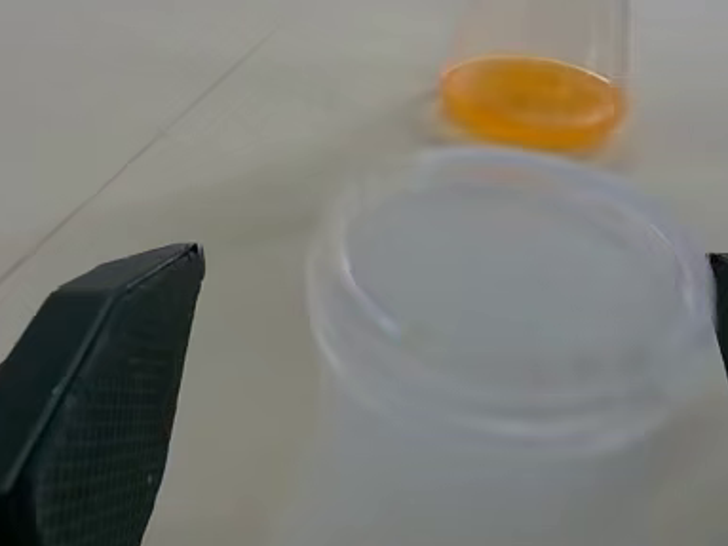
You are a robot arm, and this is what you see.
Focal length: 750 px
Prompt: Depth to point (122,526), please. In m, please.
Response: about 0.076 metres

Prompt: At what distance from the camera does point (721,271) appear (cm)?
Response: about 10.0 centimetres

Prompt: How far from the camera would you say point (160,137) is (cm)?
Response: about 36.3 centimetres

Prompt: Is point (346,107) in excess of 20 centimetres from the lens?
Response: yes

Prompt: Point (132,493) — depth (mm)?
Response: about 77 millimetres

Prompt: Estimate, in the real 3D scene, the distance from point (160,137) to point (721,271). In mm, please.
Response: about 308 millimetres

